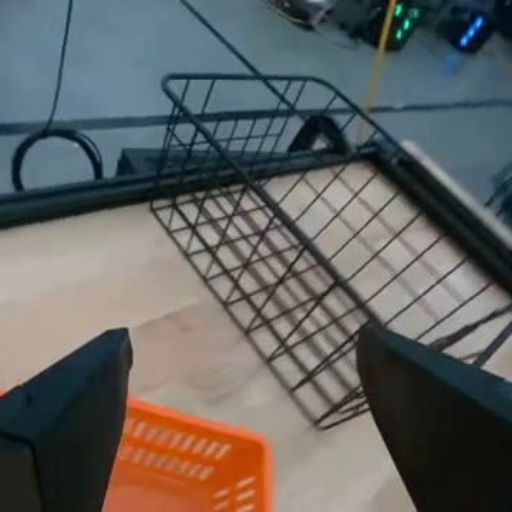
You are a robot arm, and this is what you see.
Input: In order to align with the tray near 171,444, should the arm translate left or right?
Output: Left
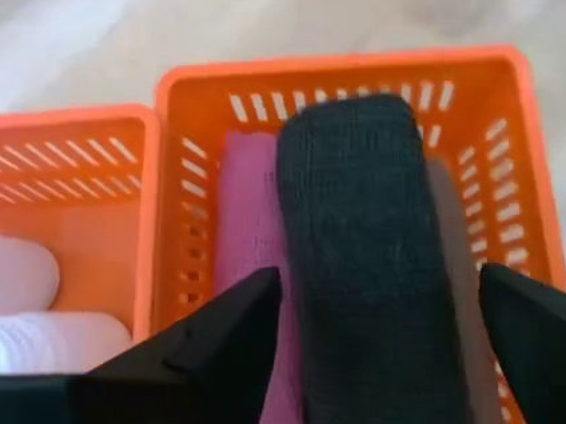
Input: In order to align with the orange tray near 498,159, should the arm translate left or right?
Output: Right
